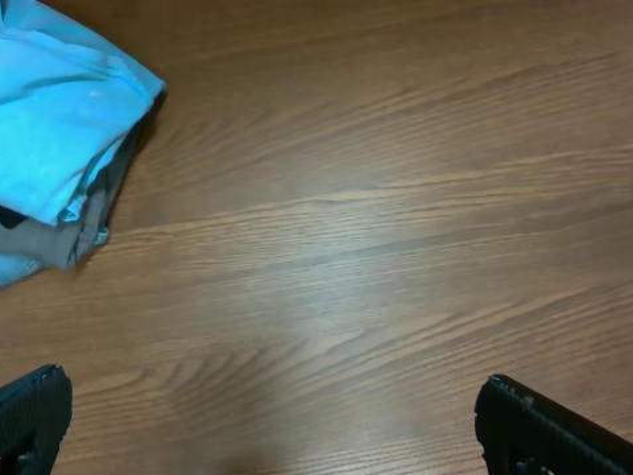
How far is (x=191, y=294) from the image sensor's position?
482 mm

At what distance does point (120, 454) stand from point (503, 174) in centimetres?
54.4

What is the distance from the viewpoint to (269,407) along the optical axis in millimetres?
464

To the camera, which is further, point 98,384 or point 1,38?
point 98,384

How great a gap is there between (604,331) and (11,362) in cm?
67.1

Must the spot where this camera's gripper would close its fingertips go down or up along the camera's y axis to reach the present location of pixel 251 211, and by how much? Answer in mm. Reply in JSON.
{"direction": "up", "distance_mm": 65}

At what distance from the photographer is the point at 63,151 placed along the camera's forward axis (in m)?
0.38

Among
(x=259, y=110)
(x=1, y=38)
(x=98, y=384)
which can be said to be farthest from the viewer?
(x=259, y=110)

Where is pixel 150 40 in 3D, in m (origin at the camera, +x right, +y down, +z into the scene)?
(-0.218, -0.259, 0.543)

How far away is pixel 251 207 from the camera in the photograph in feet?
1.67

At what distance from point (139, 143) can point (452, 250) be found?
40.0 centimetres

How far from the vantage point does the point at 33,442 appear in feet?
0.25

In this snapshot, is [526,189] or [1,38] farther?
[526,189]

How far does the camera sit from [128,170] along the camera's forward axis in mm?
505

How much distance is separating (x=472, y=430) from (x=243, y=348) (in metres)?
0.26

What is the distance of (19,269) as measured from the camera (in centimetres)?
43.6

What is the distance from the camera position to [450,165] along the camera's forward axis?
0.54 metres

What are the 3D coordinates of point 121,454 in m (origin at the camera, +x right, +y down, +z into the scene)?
(-0.210, 0.235, 0.442)

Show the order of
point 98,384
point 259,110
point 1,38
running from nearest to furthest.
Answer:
point 1,38, point 98,384, point 259,110

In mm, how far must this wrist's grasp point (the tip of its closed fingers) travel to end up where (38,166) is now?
383

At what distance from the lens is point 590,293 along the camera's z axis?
1.696 feet

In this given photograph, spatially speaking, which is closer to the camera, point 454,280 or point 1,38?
point 1,38

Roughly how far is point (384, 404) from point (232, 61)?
1.489 feet

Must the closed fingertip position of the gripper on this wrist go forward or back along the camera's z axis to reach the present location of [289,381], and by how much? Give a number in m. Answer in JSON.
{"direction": "forward", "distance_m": 0.377}

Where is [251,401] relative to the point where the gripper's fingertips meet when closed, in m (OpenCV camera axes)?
(-0.062, 0.146, 0.369)

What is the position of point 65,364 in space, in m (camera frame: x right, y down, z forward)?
(-0.282, 0.143, 0.455)

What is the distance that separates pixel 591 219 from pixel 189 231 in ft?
1.57
